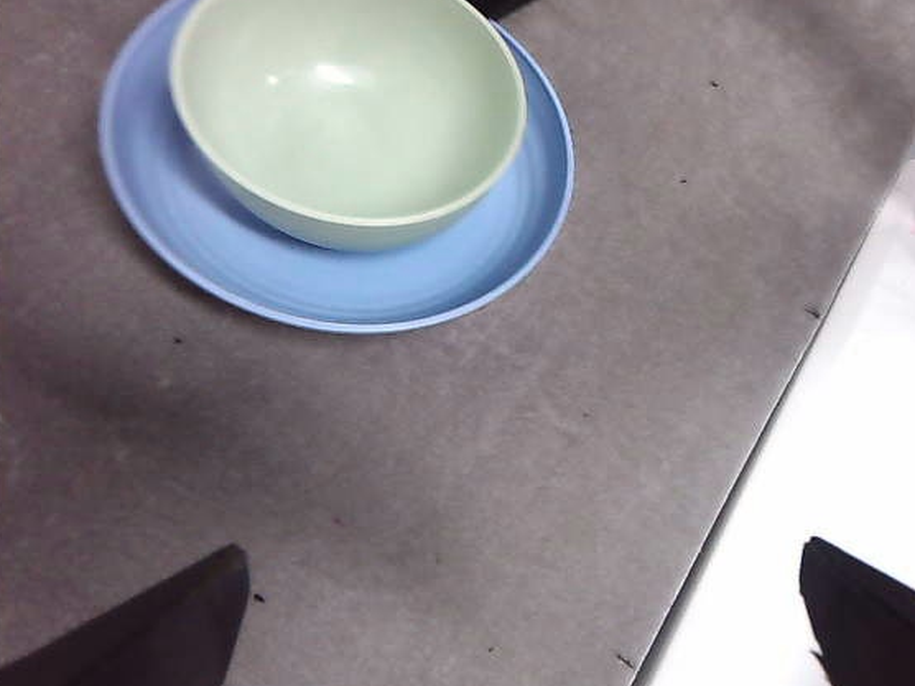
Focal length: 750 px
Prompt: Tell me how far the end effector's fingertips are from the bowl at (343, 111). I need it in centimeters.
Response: That's about 33cm.

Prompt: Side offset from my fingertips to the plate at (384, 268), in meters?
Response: I'd say 0.07m to the left.

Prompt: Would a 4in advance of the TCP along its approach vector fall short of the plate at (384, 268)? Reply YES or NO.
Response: YES.

